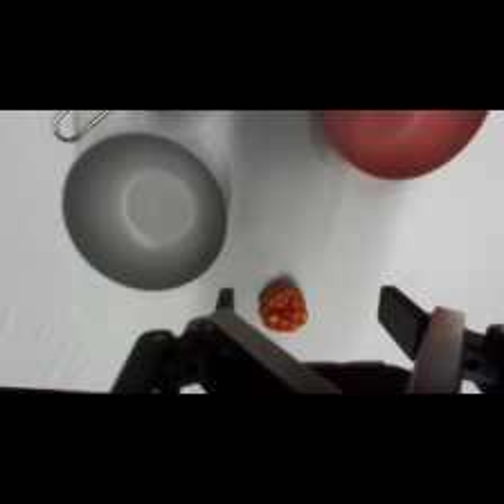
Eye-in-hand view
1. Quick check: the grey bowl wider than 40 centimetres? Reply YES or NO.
NO
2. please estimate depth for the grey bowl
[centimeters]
35.2
